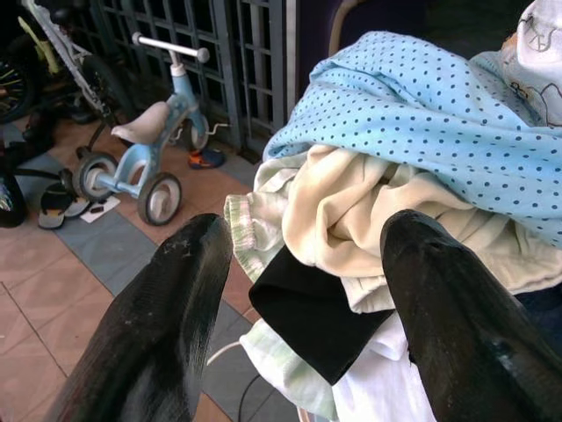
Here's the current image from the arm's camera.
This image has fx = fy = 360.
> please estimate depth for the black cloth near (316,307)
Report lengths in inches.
approximately 9.1 inches
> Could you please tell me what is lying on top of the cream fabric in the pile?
A light blue cloth with dark dots is lying on top of it.
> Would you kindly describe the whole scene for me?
Two dark gripper fingers reach toward a heap of fabrics in various colours and patterns. Behind them is a tiled floor with a small light blue ride-on toy, some footwear and part of a bicycle. A dark metal grille stands in the background.
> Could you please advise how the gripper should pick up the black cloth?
Pinch a loose edge and lift gently.
